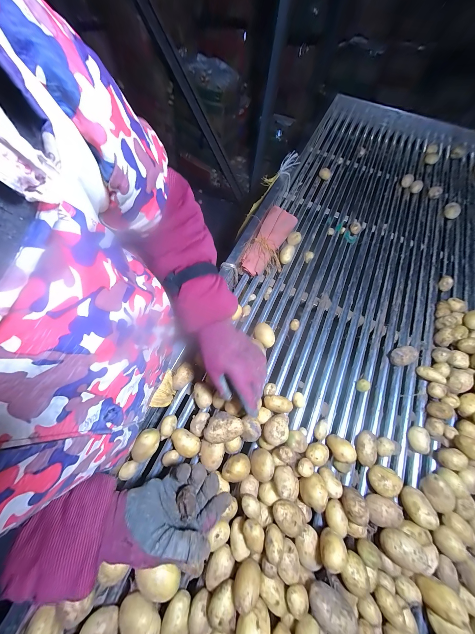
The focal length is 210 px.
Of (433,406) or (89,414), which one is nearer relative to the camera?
(89,414)

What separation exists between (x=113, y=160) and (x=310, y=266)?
0.52 meters

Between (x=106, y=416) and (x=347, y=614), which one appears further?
(x=347, y=614)

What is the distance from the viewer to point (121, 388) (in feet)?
0.66

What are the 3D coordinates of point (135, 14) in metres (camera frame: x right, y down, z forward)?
(-0.621, -1.836, 1.247)

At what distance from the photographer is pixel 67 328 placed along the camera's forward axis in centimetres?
12.8

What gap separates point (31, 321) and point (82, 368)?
4.9 centimetres

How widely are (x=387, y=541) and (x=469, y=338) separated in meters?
0.44

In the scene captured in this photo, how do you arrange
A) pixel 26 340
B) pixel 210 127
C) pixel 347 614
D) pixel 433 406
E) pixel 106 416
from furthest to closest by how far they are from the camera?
1. pixel 210 127
2. pixel 433 406
3. pixel 347 614
4. pixel 106 416
5. pixel 26 340

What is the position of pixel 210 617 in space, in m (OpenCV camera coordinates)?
(-0.037, 0.412, 0.282)

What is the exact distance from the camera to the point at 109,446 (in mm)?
217

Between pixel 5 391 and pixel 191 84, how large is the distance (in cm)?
217.4

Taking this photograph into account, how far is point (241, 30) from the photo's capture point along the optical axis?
1712 mm

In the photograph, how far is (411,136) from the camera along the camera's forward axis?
0.88 metres

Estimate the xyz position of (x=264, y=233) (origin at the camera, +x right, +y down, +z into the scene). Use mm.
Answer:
(77, -232, 572)

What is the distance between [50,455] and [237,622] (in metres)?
0.36

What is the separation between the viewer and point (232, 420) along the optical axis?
361 mm

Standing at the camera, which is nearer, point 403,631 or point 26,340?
point 26,340

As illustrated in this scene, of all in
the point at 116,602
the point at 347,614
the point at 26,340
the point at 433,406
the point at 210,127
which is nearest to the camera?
the point at 26,340

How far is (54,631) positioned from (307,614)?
356 millimetres

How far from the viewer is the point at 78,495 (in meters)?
0.26

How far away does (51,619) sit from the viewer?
291 millimetres

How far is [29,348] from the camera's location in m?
0.11
